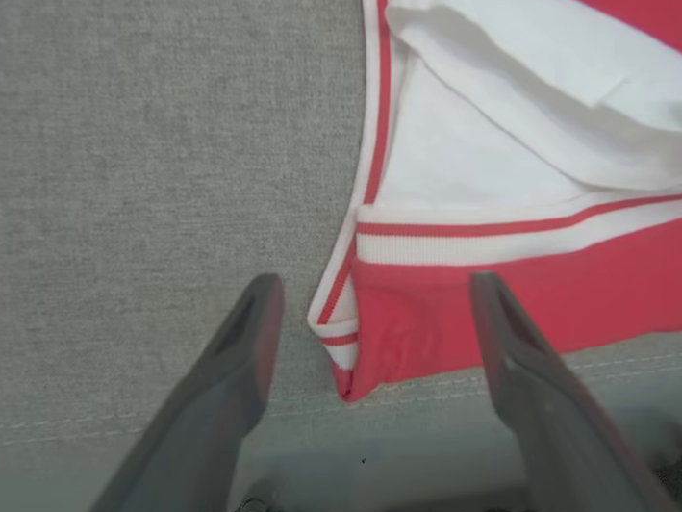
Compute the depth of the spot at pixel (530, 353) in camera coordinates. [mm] About 77 mm from the camera.
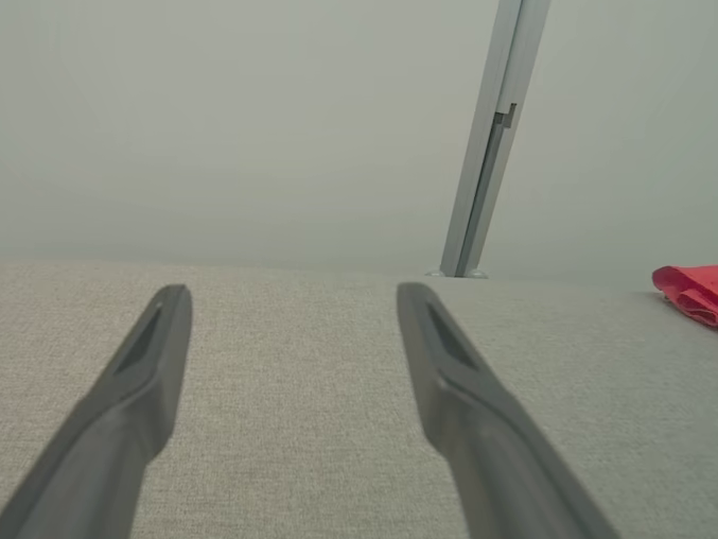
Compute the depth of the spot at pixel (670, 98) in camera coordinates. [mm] About 766 mm from the camera.
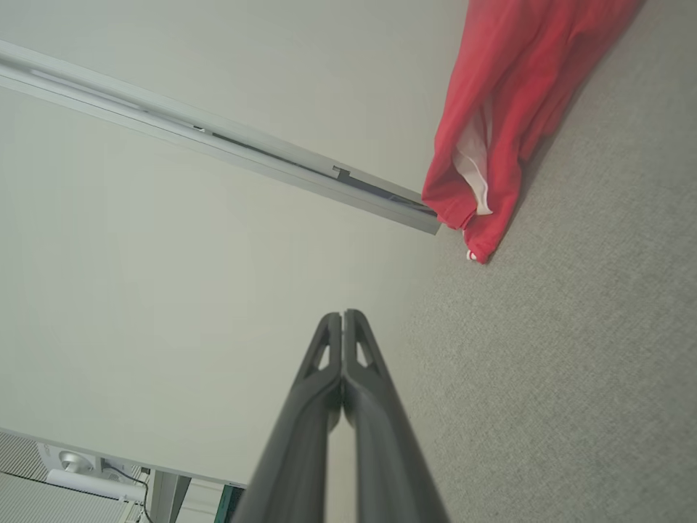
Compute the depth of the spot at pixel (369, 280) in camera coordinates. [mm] About 780 mm from the camera.
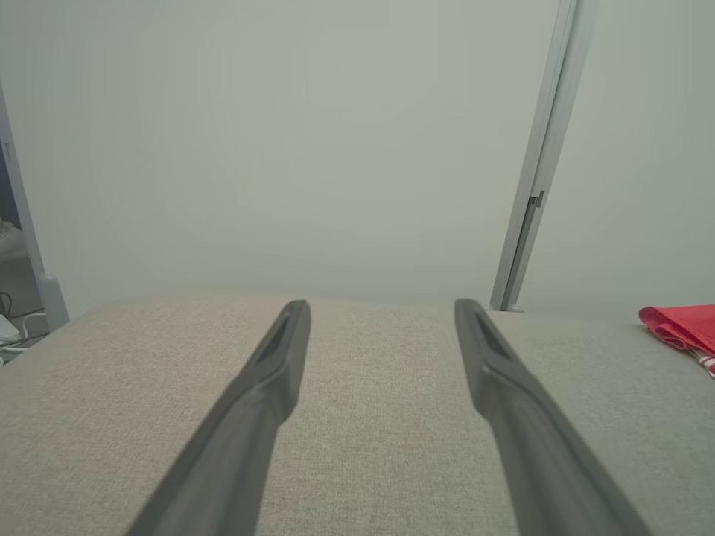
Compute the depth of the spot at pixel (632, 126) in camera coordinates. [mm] About 648 mm from the camera.
